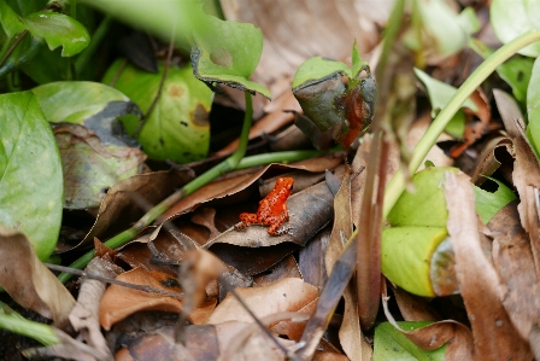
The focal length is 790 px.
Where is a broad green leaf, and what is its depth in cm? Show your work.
Location: (87, 146)
Edges: (77, 82), (100, 202)
Size in pixels = sqrt((100 - 77)**2 + (202 - 82)**2) = 122 px
Real size ~ 4.8 cm
Distance from the camera = focal length * real size / size in pixels = 790 * 4.8 / 122 = 31.1 cm
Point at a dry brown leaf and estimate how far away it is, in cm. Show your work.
Location: (244, 184)
Edges: (159, 217), (338, 155)
Size in pixels = sqrt((338 - 159)**2 + (217 - 155)**2) = 189 px
Real size ~ 7.5 cm
Distance from the camera = focal length * real size / size in pixels = 790 * 7.5 / 189 = 31.3 cm
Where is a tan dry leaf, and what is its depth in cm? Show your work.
Location: (145, 301)
Edges: (101, 298), (215, 300)
Size in pixels = sqrt((215 - 101)**2 + (300 - 298)**2) = 114 px
Real size ~ 3.7 cm
Distance from the camera = focal length * real size / size in pixels = 790 * 3.7 / 114 = 25.6 cm
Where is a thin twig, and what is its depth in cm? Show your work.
Location: (113, 280)
Edges: (43, 263), (183, 296)
Size in pixels = sqrt((183 - 43)**2 + (296 - 263)**2) = 144 px
Real size ~ 4.8 cm
Distance from the camera = focal length * real size / size in pixels = 790 * 4.8 / 144 = 26.3 cm
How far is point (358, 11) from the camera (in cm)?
41.1
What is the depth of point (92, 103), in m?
0.321
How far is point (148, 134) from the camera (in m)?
0.339
